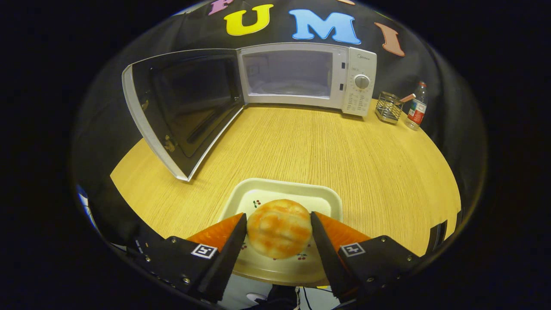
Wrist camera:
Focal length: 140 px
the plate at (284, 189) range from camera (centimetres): 19
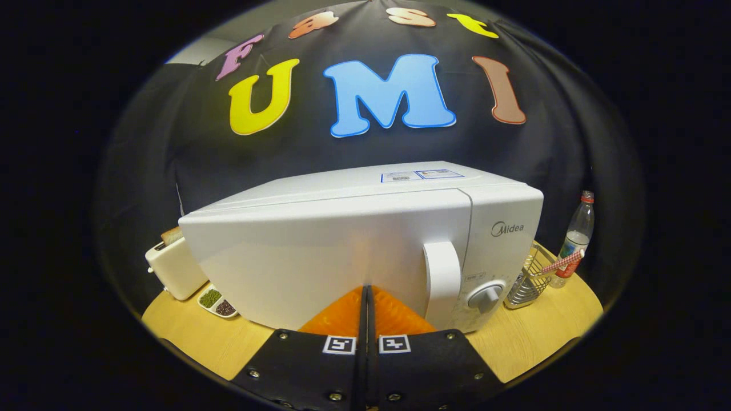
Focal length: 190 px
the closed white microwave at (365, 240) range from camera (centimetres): 12
